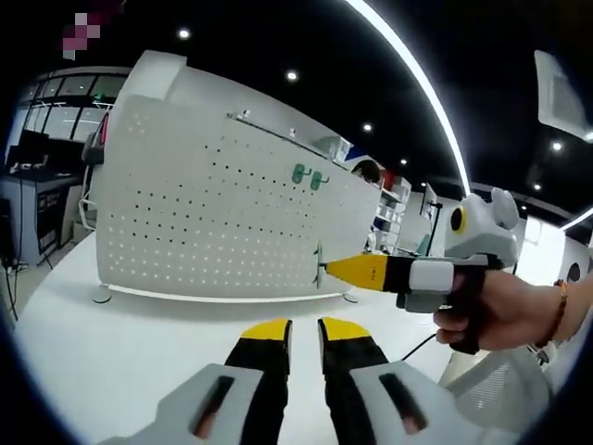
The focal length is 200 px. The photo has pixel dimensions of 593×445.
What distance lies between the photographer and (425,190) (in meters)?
1.736

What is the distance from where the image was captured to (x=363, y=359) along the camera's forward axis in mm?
65

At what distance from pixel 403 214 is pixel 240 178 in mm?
4964

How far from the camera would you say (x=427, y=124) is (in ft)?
8.249

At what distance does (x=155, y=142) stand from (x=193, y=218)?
160mm

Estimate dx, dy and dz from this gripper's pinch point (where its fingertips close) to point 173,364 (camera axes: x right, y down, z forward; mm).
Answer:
(-175, 141, 53)

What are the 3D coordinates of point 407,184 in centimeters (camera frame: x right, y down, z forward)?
(275.7, -111.7, 450.3)

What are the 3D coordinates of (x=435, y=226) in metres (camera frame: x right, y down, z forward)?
(1.521, -0.002, 1.844)

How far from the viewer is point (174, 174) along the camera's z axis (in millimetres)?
281

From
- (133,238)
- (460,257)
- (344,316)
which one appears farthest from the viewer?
(344,316)

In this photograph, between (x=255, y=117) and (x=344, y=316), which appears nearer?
(x=344, y=316)

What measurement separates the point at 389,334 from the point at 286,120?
3267mm

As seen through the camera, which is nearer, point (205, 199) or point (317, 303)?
point (205, 199)

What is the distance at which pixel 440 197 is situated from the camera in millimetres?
4395

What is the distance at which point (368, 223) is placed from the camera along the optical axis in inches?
23.95

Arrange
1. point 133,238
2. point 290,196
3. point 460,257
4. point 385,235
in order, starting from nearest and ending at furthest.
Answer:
point 460,257 → point 133,238 → point 290,196 → point 385,235

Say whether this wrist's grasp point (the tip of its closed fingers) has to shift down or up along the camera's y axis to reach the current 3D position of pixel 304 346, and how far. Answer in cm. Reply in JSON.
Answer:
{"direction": "down", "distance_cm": 17.6}

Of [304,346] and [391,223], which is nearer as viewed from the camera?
[304,346]

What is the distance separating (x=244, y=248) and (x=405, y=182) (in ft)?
16.709

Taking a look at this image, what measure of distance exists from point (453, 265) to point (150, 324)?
0.406 m

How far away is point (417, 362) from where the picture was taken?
29.7 centimetres

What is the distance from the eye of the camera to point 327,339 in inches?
3.25

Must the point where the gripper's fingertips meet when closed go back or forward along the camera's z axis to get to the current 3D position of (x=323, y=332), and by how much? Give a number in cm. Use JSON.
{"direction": "back", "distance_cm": 3.5}

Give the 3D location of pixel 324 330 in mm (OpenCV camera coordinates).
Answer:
(12, 53, 91)

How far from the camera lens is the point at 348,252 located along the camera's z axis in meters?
0.587

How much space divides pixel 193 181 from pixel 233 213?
102 mm

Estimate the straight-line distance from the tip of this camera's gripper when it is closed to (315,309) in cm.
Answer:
40.0
